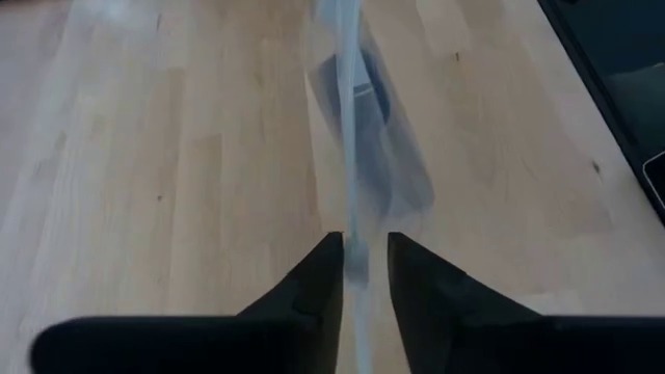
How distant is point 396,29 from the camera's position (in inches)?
13.89

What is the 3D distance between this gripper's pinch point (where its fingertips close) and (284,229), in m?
0.18

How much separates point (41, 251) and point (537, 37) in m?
0.51

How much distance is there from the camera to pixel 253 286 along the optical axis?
0.27 meters

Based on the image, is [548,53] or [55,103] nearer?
[548,53]

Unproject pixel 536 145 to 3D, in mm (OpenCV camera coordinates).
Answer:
(170, -37, 282)

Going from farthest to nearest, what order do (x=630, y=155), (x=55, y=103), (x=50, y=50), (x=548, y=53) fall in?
(x=50, y=50)
(x=55, y=103)
(x=548, y=53)
(x=630, y=155)

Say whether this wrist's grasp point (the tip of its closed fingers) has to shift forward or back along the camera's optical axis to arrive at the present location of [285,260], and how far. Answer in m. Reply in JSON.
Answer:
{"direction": "forward", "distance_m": 0.160}

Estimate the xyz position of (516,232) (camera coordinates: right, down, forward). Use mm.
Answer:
(140, 32, 257)

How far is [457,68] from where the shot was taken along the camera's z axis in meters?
0.32

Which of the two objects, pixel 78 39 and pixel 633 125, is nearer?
pixel 633 125

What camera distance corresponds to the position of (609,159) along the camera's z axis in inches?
10.61

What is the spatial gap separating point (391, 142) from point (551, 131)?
5.37 inches

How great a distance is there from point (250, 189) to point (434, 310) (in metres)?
0.25

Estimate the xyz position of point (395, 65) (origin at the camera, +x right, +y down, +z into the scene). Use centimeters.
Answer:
(6.0, -12.3, 33.4)

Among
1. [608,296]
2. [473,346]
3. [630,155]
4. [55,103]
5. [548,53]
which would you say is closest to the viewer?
[473,346]

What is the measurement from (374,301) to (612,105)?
0.26 metres

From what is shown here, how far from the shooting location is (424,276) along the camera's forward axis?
74mm

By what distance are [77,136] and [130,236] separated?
14.2cm

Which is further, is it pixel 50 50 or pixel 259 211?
pixel 50 50

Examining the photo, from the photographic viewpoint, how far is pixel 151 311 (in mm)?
267

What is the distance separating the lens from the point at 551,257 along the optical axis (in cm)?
24.6

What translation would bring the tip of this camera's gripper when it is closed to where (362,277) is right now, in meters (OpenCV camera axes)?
(0.010, 0.047, 0.143)

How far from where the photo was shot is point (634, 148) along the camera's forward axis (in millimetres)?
267

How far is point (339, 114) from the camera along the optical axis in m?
0.32

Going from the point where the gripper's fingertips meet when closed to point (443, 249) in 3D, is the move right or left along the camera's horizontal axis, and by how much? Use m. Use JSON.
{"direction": "right", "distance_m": 0.073}

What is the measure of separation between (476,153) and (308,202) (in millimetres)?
149
